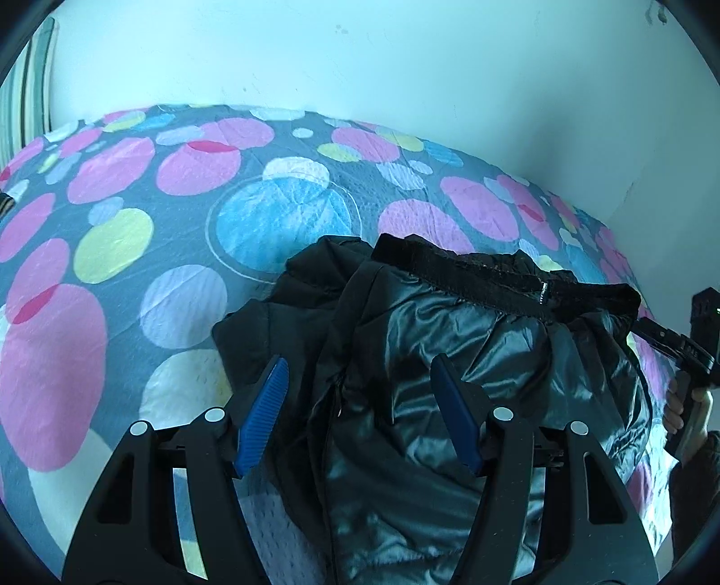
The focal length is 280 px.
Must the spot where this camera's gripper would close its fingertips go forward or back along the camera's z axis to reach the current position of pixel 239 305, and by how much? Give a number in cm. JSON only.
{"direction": "forward", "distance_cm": 7.4}

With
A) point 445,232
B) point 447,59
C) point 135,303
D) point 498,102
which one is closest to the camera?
point 135,303

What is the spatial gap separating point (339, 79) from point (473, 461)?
59.8 centimetres

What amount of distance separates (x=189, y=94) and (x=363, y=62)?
36.7 cm

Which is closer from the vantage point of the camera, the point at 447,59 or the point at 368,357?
the point at 368,357

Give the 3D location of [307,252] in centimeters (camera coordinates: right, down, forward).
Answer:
(-4.1, -2.9, 21.2)

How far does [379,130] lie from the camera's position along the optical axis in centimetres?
49.2

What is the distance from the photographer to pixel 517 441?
0.06 metres

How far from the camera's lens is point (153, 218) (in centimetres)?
22.7

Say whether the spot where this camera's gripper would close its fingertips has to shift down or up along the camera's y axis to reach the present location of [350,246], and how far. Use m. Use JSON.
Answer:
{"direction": "up", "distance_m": 0.070}

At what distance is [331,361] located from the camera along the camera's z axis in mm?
136

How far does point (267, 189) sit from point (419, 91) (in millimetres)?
412

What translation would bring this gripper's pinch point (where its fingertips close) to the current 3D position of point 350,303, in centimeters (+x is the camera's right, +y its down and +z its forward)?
(-0.5, -2.8, 1.7)

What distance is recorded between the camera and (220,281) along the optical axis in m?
0.21

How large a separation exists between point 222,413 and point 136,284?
0.19 metres

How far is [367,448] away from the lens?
4.48 inches

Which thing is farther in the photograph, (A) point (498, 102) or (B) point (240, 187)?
(A) point (498, 102)

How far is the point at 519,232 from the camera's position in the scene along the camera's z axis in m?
0.41

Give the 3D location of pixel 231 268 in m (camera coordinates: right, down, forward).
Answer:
(-0.111, -0.018, 0.221)

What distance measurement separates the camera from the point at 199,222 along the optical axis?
0.24 m

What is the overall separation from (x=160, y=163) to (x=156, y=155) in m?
0.03

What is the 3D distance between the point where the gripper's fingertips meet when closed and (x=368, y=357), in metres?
0.005

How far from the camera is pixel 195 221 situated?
0.24m

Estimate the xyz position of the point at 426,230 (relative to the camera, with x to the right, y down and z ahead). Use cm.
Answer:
(8.2, -7.3, 32.9)

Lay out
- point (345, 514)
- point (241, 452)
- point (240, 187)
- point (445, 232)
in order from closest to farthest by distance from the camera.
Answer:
point (241, 452), point (345, 514), point (240, 187), point (445, 232)

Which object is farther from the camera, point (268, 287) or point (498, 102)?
point (498, 102)

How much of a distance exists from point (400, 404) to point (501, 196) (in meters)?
0.50
